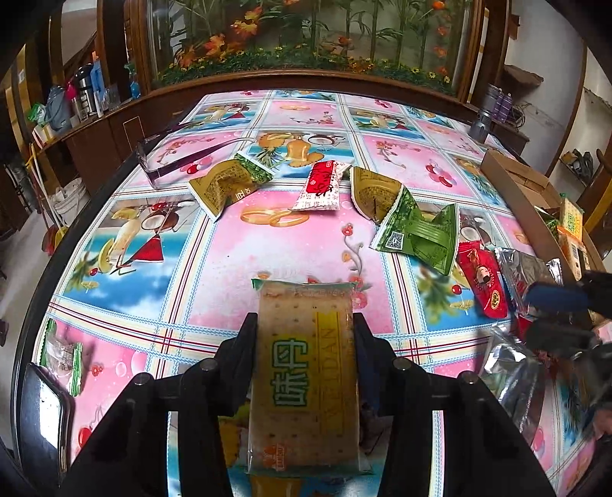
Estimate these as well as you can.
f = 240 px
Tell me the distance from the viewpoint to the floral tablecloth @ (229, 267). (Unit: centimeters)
Approximately 15.3 centimeters
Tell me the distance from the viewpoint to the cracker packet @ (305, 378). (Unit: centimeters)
Approximately 9.4 centimeters
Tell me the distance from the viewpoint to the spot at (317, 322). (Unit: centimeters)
Approximately 11.0 centimeters
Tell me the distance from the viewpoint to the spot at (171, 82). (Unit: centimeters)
Approximately 82.8 centimeters
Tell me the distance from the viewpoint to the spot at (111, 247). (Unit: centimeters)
Approximately 15.9 centimeters
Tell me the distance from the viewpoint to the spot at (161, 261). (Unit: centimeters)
Approximately 15.3 centimeters
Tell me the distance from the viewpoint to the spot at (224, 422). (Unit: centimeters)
Approximately 9.3 centimeters
